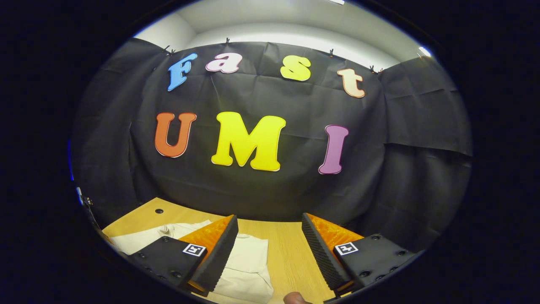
Estimate how far from the lens the spot at pixel 299,176 is.
Answer: 0.730 meters
Can you tell how far the spot at pixel 309,226 is from the camera?
Answer: 0.113 meters
I'd like to know the distance between the spot at pixel 309,226 and the spot at pixel 303,212.
Answer: 0.749 meters
Camera distance of the spot at pixel 209,154?
Answer: 0.672 meters
how far apart the spot at pixel 299,176 and the spot at pixel 306,77
Answer: 0.702 meters
What distance is the spot at pixel 306,77 from the camera at?
Answer: 0.701 meters
